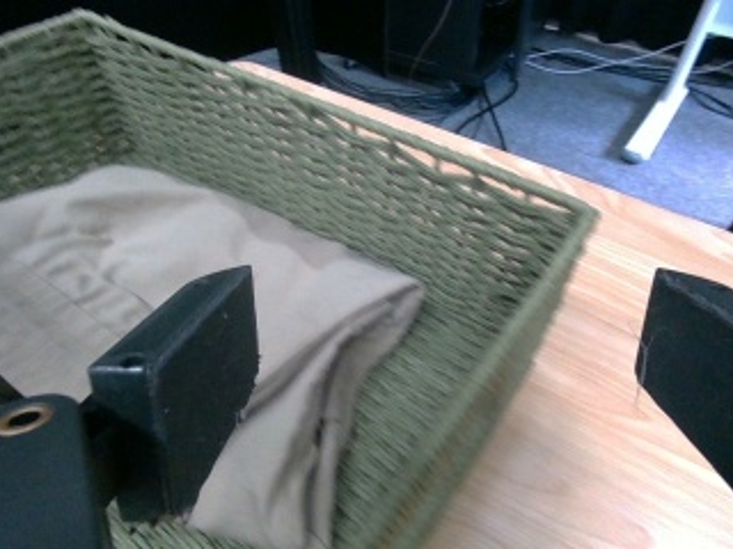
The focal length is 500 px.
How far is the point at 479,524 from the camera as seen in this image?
236 mm

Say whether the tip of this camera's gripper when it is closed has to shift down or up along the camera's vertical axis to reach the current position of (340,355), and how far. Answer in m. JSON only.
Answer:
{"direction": "down", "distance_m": 0.034}

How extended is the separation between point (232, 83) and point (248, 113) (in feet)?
0.06

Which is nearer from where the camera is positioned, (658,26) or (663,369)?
(663,369)

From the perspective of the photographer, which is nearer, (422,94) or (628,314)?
(628,314)

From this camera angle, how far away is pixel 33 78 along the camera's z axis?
0.36m

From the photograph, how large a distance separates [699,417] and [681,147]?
65.82 inches

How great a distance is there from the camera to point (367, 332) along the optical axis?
27.0 centimetres

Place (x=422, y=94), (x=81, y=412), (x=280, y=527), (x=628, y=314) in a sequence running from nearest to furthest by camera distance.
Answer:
(x=81, y=412)
(x=280, y=527)
(x=628, y=314)
(x=422, y=94)

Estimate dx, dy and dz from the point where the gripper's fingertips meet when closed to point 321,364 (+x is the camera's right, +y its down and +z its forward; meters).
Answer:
(-0.037, 0.037, 0.130)

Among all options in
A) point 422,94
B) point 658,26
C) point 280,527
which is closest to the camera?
point 280,527

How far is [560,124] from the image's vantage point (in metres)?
1.53

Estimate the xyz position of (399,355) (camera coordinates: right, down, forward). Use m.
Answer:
(0.020, 0.048, 0.297)

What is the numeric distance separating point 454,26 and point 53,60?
1.28 meters

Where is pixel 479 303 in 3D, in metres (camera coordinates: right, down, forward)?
(0.068, 0.017, 0.291)

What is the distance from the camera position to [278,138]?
312 mm

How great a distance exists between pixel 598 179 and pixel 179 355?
4.831 feet

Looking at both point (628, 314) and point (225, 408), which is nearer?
point (225, 408)

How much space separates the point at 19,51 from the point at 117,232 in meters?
0.14

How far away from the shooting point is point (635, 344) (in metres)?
0.30

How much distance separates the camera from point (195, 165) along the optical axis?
1.306 ft

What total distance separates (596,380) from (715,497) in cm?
7.9

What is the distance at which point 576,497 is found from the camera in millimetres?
242

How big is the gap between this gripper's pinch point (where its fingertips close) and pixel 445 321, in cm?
20.3

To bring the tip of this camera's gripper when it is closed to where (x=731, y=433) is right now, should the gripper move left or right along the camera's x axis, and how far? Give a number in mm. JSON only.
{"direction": "right", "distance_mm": 38}

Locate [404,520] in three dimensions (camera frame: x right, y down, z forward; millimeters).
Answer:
(12, 74, 148)

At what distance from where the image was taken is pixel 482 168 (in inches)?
9.19
